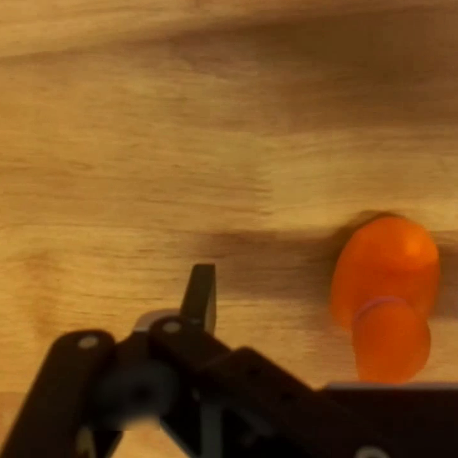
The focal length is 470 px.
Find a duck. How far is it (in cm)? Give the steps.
Location: (384, 285)
Edge pixels: (330, 291), (433, 306)
Apparent size = sqrt((433 - 330)^2 + (306 - 291)^2) = 104 px
Real size ≈ 3.5 cm
Distance from the camera = focal length * real size / apparent size = 470 * 3.5 / 104 = 15.8 cm
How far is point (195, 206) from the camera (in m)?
0.183
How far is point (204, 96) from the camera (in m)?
0.165
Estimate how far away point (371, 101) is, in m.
0.159
